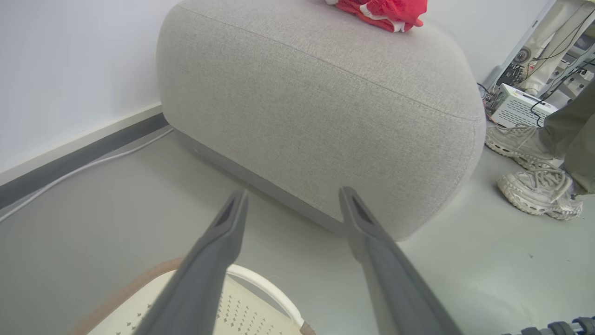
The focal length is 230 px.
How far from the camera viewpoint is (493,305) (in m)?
0.464

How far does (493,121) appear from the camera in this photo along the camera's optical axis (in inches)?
46.72

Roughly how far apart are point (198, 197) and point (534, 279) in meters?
0.839

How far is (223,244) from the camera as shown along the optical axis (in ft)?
0.267

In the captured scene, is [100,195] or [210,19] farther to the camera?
[100,195]

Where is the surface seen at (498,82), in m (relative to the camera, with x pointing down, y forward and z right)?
(-0.623, 1.426, 1.300)

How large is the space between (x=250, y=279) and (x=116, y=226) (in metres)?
0.334

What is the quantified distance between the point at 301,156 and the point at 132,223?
350 millimetres

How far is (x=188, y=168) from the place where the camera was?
0.548 m

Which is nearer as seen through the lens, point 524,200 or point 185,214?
point 185,214

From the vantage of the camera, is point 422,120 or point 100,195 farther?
point 100,195

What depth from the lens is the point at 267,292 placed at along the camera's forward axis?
236mm

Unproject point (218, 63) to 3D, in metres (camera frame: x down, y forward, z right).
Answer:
(-0.171, 0.338, -0.122)

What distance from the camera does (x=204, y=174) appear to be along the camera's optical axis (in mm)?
549

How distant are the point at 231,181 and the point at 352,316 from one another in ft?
1.257

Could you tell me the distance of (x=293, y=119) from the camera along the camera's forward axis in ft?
1.066

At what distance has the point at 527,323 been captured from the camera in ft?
1.470
